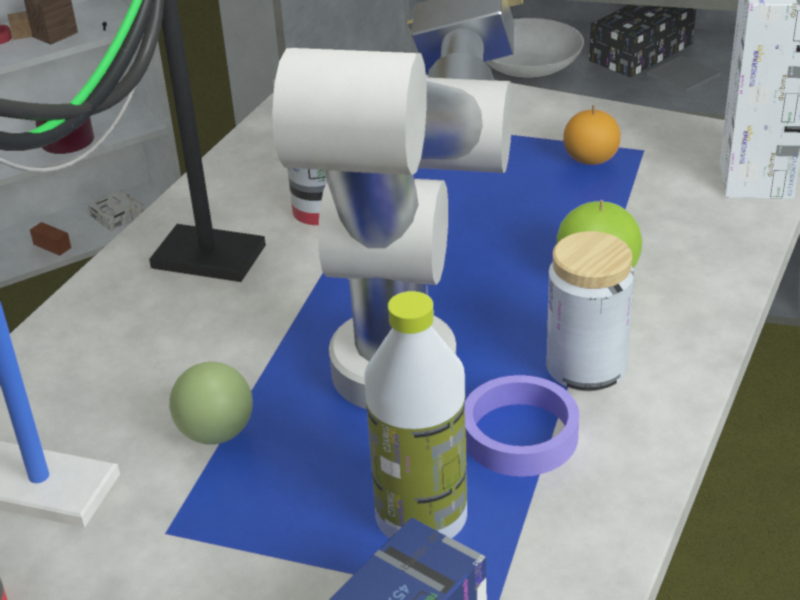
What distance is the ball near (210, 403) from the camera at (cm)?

The ball near (210, 403) sits 103.1 centimeters from the camera.

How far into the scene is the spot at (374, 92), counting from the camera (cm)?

In this image, the depth of the spot at (374, 92) is roughly 85.2 centimeters.

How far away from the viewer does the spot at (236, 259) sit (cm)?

The spot at (236, 259) appears at a camera distance of 125.6 centimeters.

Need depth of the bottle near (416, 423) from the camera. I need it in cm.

Measured from the camera, the bottle near (416, 423) is 90.1 centimeters away.

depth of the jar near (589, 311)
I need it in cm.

The jar near (589, 311) has a depth from the camera of 104.7 centimeters.

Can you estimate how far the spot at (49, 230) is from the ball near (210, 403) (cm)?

Going straight from the ball near (210, 403) to the spot at (49, 230) covers 178.4 centimeters.

